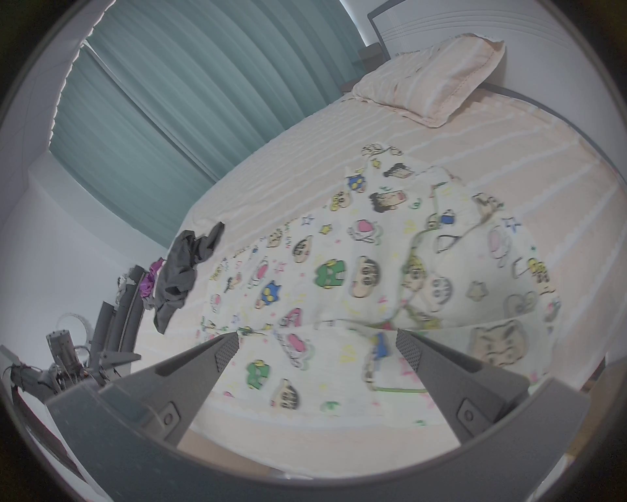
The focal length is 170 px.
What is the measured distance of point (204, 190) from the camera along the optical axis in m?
1.505

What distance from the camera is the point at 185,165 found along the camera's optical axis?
1271 mm

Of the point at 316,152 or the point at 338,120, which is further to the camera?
the point at 338,120

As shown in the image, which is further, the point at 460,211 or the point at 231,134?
the point at 231,134

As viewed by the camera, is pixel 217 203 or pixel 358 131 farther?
pixel 217 203

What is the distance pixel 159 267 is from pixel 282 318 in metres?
0.823

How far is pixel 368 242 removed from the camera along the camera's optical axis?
0.224 meters

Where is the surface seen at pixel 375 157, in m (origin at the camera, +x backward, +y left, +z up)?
(-0.298, -0.124, 0.186)

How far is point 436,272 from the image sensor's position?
0.166 m

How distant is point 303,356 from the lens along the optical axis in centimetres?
18.5

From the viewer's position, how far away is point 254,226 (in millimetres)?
436

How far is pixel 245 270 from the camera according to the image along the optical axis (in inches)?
13.80

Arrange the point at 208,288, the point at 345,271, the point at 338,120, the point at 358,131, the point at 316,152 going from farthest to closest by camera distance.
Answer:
the point at 338,120, the point at 316,152, the point at 358,131, the point at 208,288, the point at 345,271

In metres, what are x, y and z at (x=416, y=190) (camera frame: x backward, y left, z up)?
(-0.222, -0.155, 0.091)

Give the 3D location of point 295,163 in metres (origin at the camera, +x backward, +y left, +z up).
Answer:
(-0.535, 0.061, 0.299)

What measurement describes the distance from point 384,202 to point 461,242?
127mm

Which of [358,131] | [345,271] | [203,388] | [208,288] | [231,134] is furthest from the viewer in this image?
[231,134]

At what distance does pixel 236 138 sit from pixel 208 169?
41.6 centimetres

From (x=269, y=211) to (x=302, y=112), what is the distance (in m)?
1.234

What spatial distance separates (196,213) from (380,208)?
4.133ft

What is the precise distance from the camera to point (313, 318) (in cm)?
21.3

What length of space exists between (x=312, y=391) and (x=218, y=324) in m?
0.251

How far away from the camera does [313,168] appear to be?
1.457 feet
